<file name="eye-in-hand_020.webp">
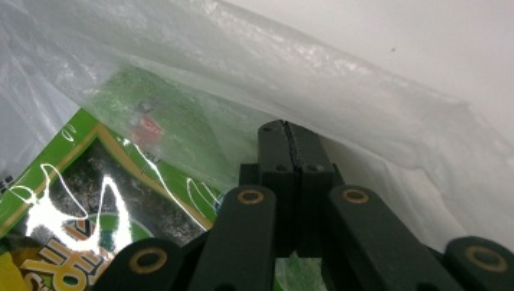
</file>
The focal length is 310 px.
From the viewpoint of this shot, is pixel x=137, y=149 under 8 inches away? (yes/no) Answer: yes
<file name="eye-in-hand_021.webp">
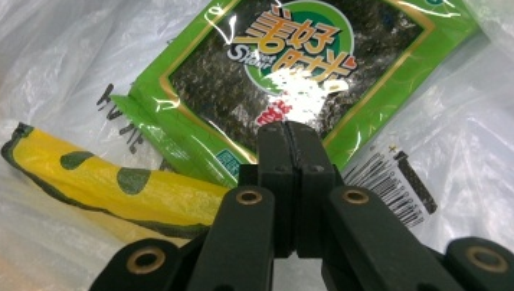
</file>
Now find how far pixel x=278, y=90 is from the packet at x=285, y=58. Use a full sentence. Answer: distance from the packet at x=285, y=58 to pixel x=278, y=90 is roughly 0.6 inches
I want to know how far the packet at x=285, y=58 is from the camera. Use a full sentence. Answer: The packet at x=285, y=58 is at a depth of 5.5 inches.
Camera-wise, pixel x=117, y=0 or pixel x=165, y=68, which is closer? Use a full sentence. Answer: Of pixel x=117, y=0 and pixel x=165, y=68, the lower depth value goes to pixel x=165, y=68.
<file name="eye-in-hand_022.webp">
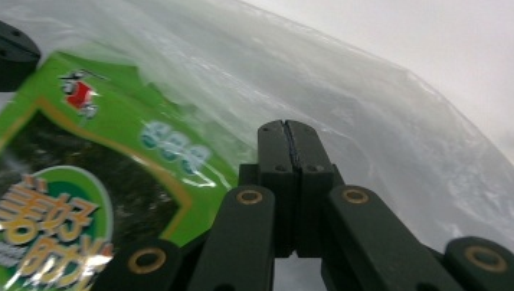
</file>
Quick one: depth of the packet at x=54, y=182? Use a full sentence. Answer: The packet at x=54, y=182 sits 4.9 inches from the camera.
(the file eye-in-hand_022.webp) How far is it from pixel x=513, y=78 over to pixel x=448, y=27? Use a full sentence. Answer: Pixel x=448, y=27 lies at a distance from pixel x=513, y=78 of about 1.3 inches.
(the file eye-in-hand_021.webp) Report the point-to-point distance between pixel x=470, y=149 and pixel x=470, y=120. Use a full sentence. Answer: The estimated distance from pixel x=470, y=120 to pixel x=470, y=149 is 0.5 inches.
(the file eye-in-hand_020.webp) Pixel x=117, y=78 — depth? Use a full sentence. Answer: Pixel x=117, y=78 is at a depth of 4.8 inches.
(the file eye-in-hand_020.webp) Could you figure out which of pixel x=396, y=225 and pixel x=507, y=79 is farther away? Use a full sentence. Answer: Of pixel x=396, y=225 and pixel x=507, y=79, the one farther from the camera is pixel x=507, y=79.
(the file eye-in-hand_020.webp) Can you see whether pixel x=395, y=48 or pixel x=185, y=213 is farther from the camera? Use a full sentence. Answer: Of the two, pixel x=395, y=48 and pixel x=185, y=213, the farther is pixel x=395, y=48.
